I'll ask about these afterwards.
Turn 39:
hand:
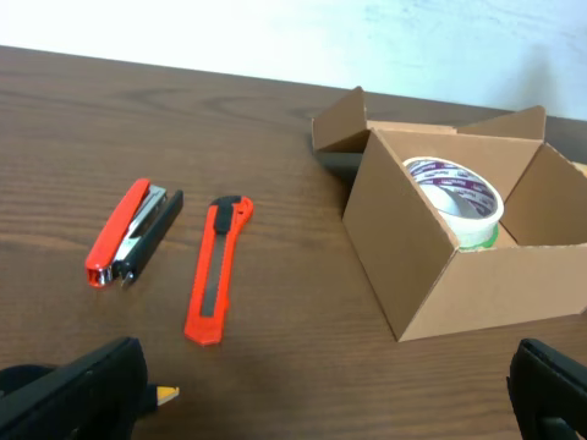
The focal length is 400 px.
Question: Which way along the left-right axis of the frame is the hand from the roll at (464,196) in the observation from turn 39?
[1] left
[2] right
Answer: 1

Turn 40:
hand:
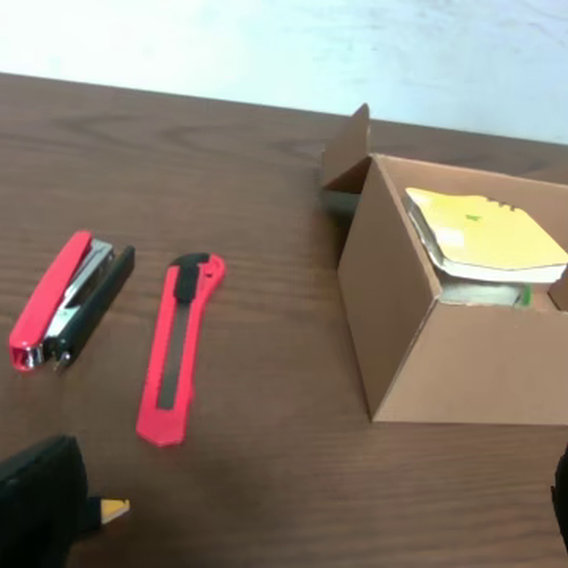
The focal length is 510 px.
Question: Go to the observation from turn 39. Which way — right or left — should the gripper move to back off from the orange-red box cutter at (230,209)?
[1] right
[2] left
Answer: 1

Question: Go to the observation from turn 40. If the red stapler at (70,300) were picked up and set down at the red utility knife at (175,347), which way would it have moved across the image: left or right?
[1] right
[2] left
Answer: 1

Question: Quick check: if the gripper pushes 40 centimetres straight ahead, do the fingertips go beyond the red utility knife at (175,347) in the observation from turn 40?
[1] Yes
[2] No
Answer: 1

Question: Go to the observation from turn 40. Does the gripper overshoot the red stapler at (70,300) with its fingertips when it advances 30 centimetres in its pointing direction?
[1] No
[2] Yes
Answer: 2

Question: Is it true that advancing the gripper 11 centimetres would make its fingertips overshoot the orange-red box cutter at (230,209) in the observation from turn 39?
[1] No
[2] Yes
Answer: 1

